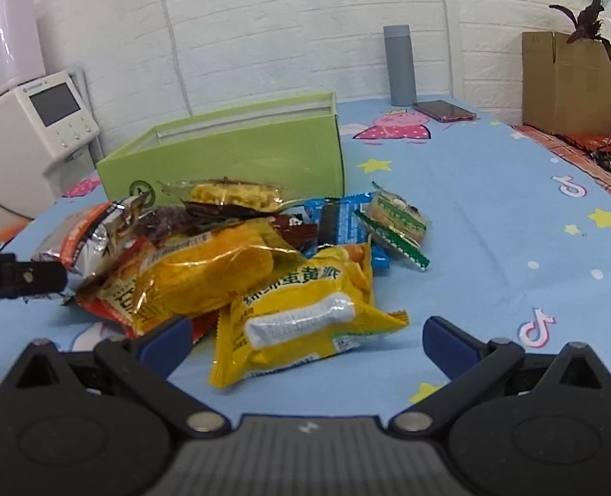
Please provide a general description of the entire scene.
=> A black two-fingered gripper faces a pile of brightly wrapped packets on a table covered with a light blue patterned cloth. Behind the pile are an open green box, a grey cylindrical object and a dark phone. A white machine with a small screen stands on the left, and a cardboard box is at the right, in front of a pale brick-patterned wall.
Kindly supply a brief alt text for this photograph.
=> Robot gripper facing assorted wrapped packets
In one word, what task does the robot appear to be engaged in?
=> Sorting
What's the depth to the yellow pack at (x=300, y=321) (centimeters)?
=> 18.5 cm
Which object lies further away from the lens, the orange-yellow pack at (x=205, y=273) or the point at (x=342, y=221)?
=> the point at (x=342, y=221)
